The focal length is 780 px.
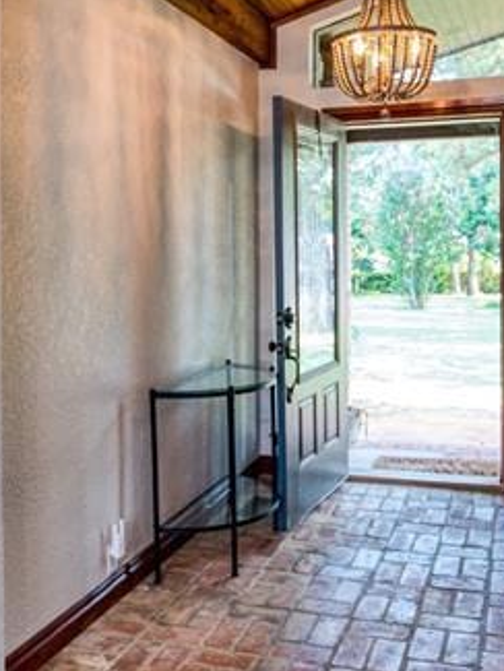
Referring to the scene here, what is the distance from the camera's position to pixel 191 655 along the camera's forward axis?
2.79 metres

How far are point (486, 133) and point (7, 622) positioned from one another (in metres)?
4.34

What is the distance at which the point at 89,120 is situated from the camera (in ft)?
9.59

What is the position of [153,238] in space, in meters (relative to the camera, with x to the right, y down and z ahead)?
(-0.44, -0.45, 3.50)

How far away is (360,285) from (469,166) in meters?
2.40

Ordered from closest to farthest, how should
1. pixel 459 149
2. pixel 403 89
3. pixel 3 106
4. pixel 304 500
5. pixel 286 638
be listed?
pixel 3 106
pixel 286 638
pixel 403 89
pixel 304 500
pixel 459 149

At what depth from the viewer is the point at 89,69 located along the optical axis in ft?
9.54

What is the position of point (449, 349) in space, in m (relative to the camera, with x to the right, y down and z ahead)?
(2.52, 0.15, 9.84)

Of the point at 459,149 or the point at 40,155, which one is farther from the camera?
the point at 459,149

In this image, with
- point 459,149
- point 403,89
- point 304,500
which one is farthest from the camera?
point 459,149

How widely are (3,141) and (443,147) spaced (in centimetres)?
916

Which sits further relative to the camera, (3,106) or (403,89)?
(403,89)

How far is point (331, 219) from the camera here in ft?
14.9

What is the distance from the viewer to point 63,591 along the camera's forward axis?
9.51 ft

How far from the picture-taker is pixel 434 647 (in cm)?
279

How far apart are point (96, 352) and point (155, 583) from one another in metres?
1.02

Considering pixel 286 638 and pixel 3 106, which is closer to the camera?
pixel 3 106

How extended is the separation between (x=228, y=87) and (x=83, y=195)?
1.68m

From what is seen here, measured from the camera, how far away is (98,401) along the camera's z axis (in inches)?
121

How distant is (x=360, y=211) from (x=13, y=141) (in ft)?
30.6

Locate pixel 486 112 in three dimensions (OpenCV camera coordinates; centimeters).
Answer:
(135, -129, 428)

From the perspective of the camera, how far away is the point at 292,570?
3463 mm

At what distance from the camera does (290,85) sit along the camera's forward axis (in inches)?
185
